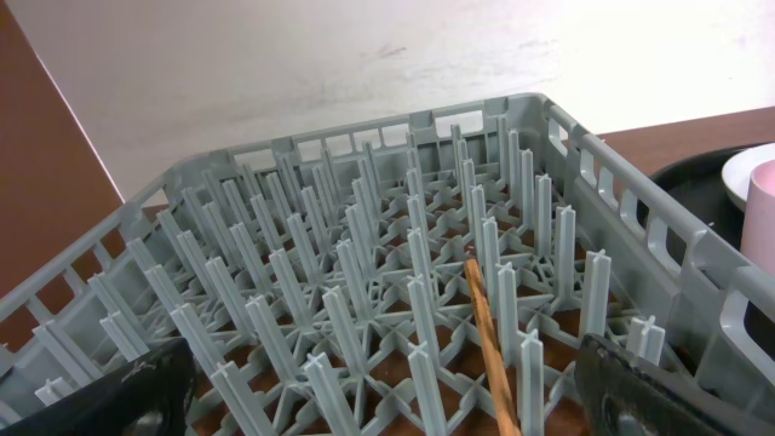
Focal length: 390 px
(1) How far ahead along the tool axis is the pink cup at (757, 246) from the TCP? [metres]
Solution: 0.160 metres
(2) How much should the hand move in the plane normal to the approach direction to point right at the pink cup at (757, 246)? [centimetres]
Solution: Right 25.2 centimetres / down 6.1 centimetres
